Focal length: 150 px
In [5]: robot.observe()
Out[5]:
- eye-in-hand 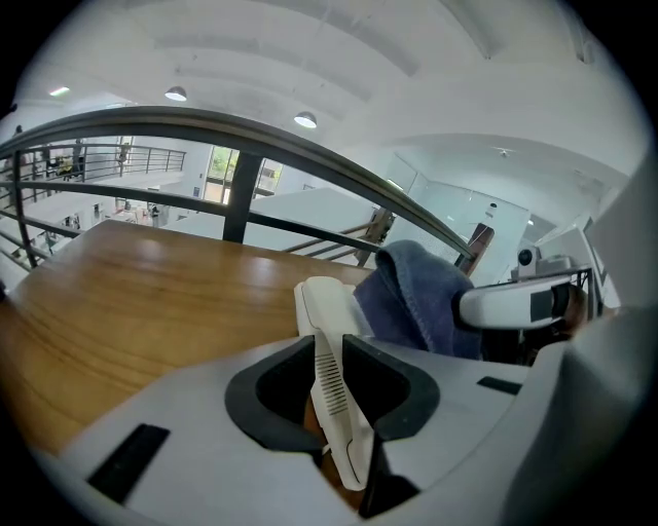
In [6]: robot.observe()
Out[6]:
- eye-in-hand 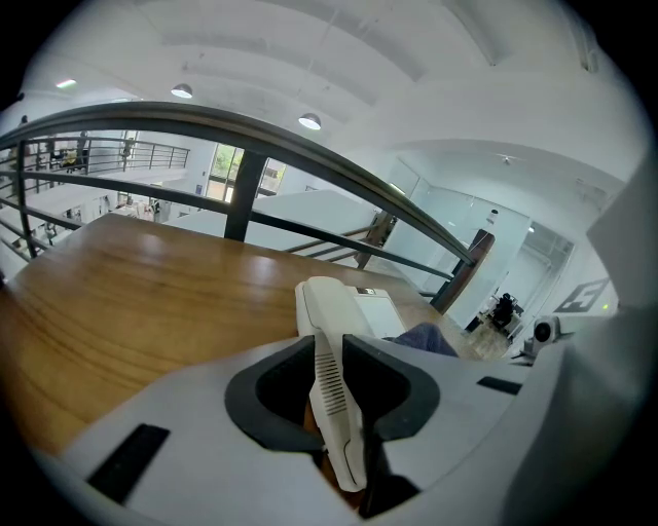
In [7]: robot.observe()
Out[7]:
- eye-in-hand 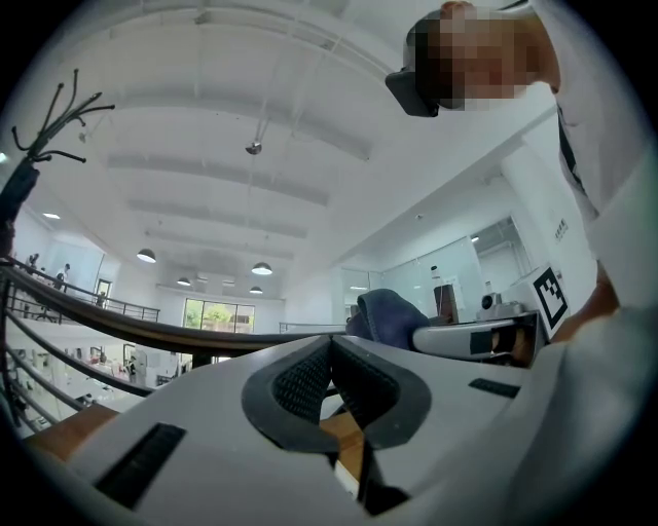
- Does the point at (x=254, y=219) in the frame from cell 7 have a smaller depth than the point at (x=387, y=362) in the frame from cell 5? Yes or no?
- no
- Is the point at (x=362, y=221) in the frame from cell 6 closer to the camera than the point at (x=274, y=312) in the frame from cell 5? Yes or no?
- no
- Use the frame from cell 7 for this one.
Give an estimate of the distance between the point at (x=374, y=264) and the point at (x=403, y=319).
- 228.4 in
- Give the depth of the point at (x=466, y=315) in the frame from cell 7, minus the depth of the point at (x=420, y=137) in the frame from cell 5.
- 29.0 in
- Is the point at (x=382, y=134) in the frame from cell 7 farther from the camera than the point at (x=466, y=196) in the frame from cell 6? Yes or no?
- no
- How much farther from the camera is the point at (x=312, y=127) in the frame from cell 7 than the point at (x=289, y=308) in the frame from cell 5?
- 87.5 in
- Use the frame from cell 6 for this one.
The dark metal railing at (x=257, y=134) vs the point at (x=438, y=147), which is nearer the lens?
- the dark metal railing at (x=257, y=134)
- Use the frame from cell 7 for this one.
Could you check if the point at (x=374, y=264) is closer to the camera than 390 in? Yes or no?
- yes
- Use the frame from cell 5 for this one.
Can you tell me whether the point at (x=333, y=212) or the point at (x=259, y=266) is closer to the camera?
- the point at (x=259, y=266)
